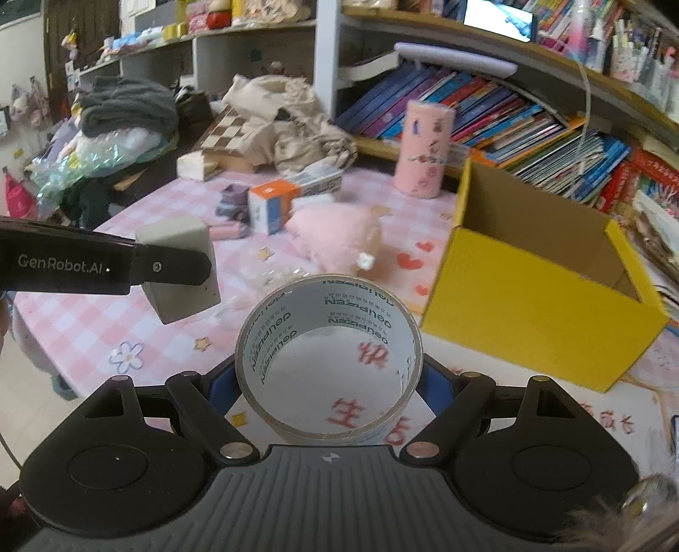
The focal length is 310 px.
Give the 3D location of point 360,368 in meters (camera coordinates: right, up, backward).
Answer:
(0.028, -0.074, -0.266)

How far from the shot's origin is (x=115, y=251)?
91 millimetres

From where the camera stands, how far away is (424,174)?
0.498m

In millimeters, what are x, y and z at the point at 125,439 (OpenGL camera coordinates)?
(-43, -34, -52)

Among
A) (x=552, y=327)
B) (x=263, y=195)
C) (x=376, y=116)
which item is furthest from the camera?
(x=376, y=116)

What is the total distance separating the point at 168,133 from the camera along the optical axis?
55.2 centimetres

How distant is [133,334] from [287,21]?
0.641m

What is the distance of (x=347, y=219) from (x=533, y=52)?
0.489 m

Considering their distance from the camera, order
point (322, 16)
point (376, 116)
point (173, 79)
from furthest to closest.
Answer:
1. point (173, 79)
2. point (376, 116)
3. point (322, 16)

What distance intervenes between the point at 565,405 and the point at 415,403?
190mm

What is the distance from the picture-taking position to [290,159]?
55.1 centimetres

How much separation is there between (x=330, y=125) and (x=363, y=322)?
1.758 ft

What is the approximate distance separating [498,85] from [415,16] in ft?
0.693

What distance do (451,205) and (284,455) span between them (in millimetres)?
543

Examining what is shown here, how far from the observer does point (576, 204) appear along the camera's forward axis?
32.3 cm

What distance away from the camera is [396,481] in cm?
4.7

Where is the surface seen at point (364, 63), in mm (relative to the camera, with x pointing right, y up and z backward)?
(72, 433, -516)

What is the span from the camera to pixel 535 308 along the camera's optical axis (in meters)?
0.223

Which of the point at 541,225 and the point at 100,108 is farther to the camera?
the point at 100,108

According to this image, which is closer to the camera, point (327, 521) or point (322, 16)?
point (327, 521)

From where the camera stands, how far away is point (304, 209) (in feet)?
1.133

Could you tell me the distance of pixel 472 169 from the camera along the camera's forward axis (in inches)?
14.71

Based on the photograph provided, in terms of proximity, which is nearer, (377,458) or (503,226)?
(377,458)
